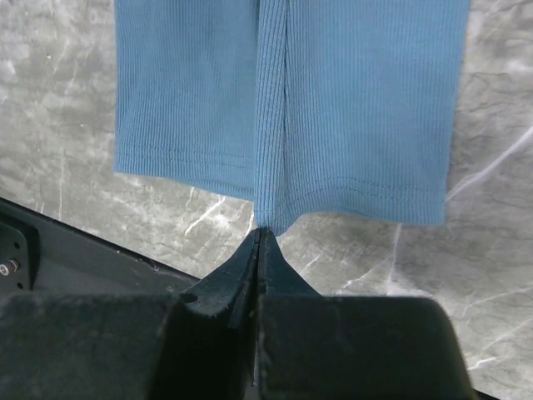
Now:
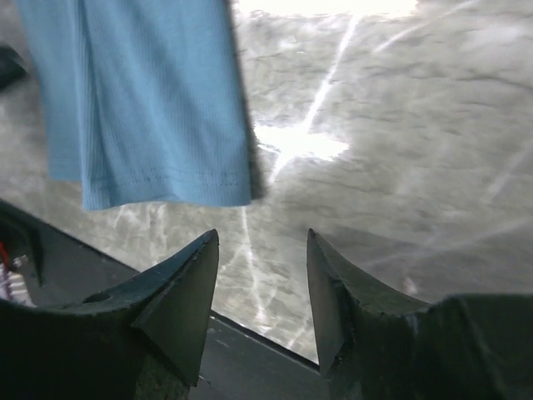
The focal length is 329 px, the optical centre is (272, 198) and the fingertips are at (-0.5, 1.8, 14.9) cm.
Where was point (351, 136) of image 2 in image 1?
out of view
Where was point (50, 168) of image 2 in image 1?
[118, 158]
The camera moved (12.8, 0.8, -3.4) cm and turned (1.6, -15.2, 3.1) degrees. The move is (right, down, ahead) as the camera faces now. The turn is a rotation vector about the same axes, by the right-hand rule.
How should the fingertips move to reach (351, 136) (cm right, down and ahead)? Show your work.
Same point in image 1: out of view, so can't triangulate
Estimated depth ≈ 14.0 cm
Right of the camera = (x - centre x) * depth / focal length = (351 - 272) * 14.0 / 329 = 3.4 cm
Down from the camera = (y - centre y) * depth / focal length = (136 - 198) * 14.0 / 329 = -2.6 cm
Offset = (right, down, depth) - fingertips = (3.4, -2.6, 14.0) - (-0.5, 1.8, 14.9) = (3.9, -4.4, -0.9) cm
Between the fingers? no
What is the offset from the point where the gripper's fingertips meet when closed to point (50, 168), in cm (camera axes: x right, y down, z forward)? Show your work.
Same point in image 1: (118, 158)
Lens distortion: small
Without the rotation = (118, 158) rotated by (-1.6, 15.2, -3.1) degrees = (213, 176)
Shift in x = 213 - 50 = 163 px
Pixels from centre = 213 - 272 = -59 px
Depth = (focal length * move right - pixels from centre * move ahead) / shift = (329 * 12.8 - (-59) * (-3.4)) / 163 = (4211.2 - 200.6) / 163 = 4010.6 / 163 = 24.6 cm
Right of the camera ≈ -16.9 cm
Down from the camera ≈ -2.2 cm
Offset = (right, down, depth) - fingertips = (-16.9, -2.2, 24.6) - (-0.5, 1.8, 14.9) = (-16.4, -4.0, 9.7) cm
Between the fingers? no
